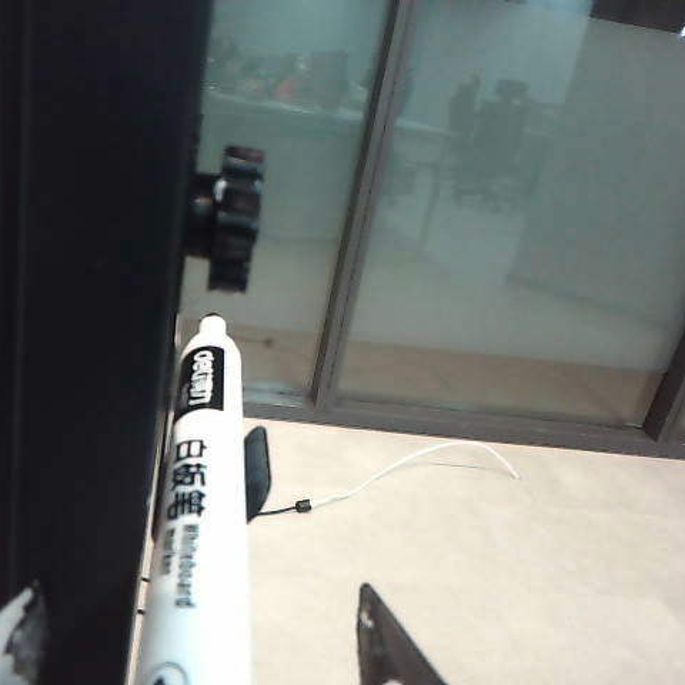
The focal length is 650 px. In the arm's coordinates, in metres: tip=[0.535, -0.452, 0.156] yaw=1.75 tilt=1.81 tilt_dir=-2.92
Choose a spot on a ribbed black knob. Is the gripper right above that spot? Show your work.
Ribbed black knob: at (229, 216)
Where the gripper would land: (204, 593)
Gap right in the image ≈ -0.005 m (measured parallel to the ground, though from here the point appears right of the landing spot)
Gap up in the image ≈ 0.010 m
Image right, in the arm's axes = (cos(yaw), sin(yaw)) = (cos(1.75), sin(1.75)) = (-0.178, 0.984)
Image up, in the arm's axes = (-sin(yaw), cos(yaw)) = (-0.984, -0.178)
Move = gap right * image right + gap up * image up = -0.005 * (-0.178, 0.984) + 0.010 * (-0.984, -0.178) = (-0.009, -0.007) m
New position = tip + move = (0.535, -0.452) + (-0.009, -0.007) = (0.526, -0.459) m
Distance to move = sqrt((-0.009)^2 + (-0.007)^2) = 0.011 m
Lined up (within 0.02 m)? 0.011 < 0.02, so yes
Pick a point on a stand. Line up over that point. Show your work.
Stand: at (64, 344)
Where the gripper would land: (204, 593)
Gap right in the image ≈ -0.025 m
Gap up in the image ≈ 0.004 m
Image right, in the arm's axes = (cos(yaw), sin(yaw)) = (cos(1.75), sin(1.75)) = (-0.178, 0.984)
Image up, in the arm's axes = (-sin(yaw), cos(yaw)) = (-0.984, -0.178)
Move = gap right * image right + gap up * image up = -0.025 * (-0.178, 0.984) + 0.004 * (-0.984, -0.178) = (0.001, -0.025) m
New position = tip + move = (0.535, -0.452) + (0.001, -0.025) = (0.536, -0.477) m
Distance to move = sqrt(0.001^2 + (-0.025)^2) = 0.025 m
Already lined up (within 0.02 m)? 0.025 >= 0.02, so no
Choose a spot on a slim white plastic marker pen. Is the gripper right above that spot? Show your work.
Slim white plastic marker pen: at (203, 500)
Where the gripper would land: (204, 593)
Gap right in the image ≈ -0.003 m
Gap up in the image ≈ 0.009 m
Image right, in the arm's axes = (cos(yaw), sin(yaw)) = (cos(1.75), sin(1.75)) = (-0.178, 0.984)
Image up, in the arm's axes = (-sin(yaw), cos(yaw)) = (-0.984, -0.178)
Move = gap right * image right + gap up * image up = -0.003 * (-0.178, 0.984) + 0.009 * (-0.984, -0.178) = (-0.008, -0.005) m
New position = tip + move = (0.535, -0.452) + (-0.008, -0.005) = (0.527, -0.457) m
Distance to move = sqrt((-0.008)^2 + (-0.005)^2) = 0.009 m
Lined up (within 0.02 m)? 0.009 < 0.02, so yes
